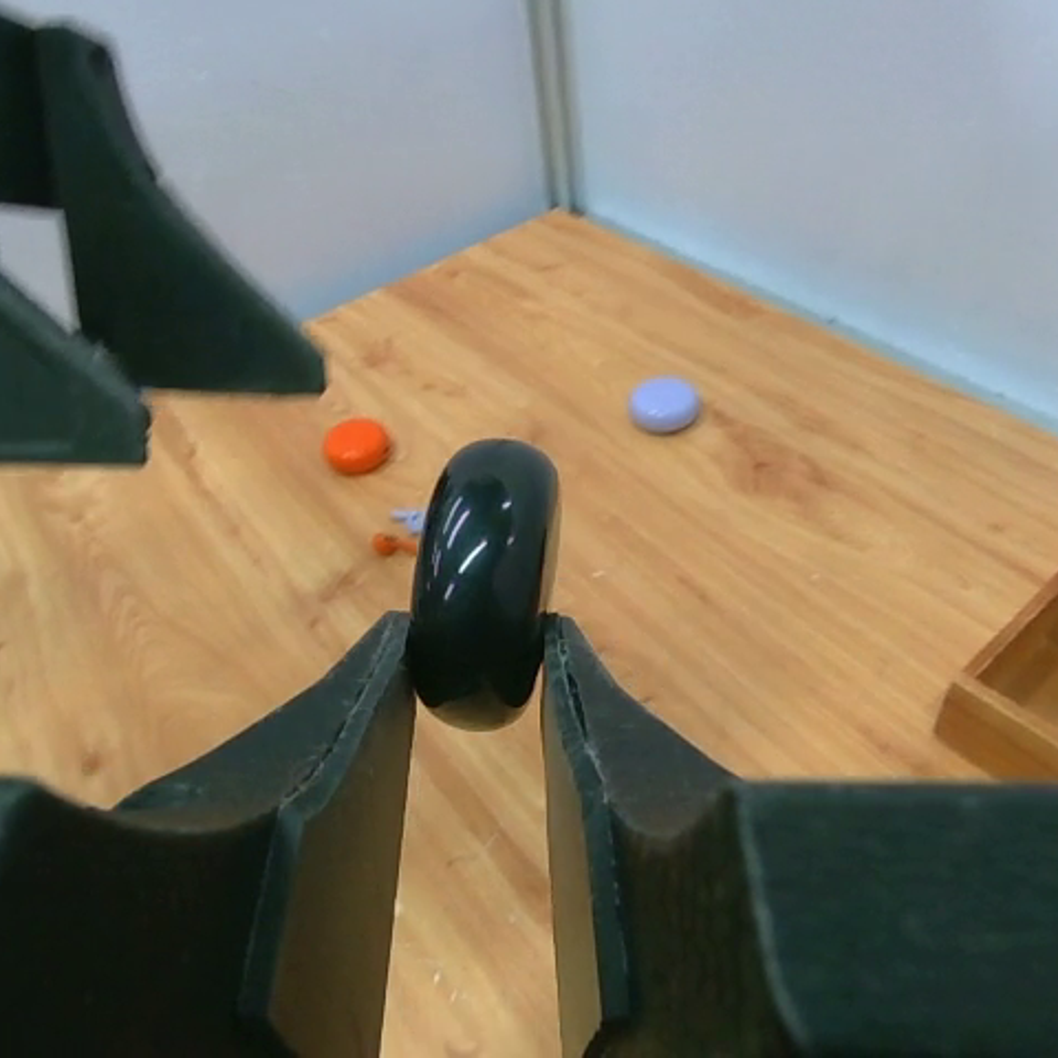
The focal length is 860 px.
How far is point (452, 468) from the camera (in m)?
0.139
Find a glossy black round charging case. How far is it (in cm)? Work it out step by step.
Pixel: (483, 554)
Edges: (462, 729), (503, 439)
Size in the image = √((503 − 462)² + (729 − 439)²) = 293 px
Real size ≈ 4.7 cm
Depth = focal length × real size / size in the image = 860 × 4.7 / 293 = 13.8 cm
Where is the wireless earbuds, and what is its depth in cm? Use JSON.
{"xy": [384, 543], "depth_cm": 54.9}
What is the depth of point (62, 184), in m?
0.239
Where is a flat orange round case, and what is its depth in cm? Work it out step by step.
Pixel: (358, 448)
Edges: (322, 446), (393, 446)
Size in the image = 393 − 322 = 71 px
Real size ≈ 5.0 cm
Depth = focal length × real size / size in the image = 860 × 5.0 / 71 = 60.6 cm
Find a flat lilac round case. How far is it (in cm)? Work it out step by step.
Pixel: (666, 402)
Edges: (629, 405), (702, 405)
Size in the image = 702 − 629 = 73 px
Real size ≈ 5.0 cm
Depth = focal length × real size / size in the image = 860 × 5.0 / 73 = 58.9 cm
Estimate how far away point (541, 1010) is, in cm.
34.9
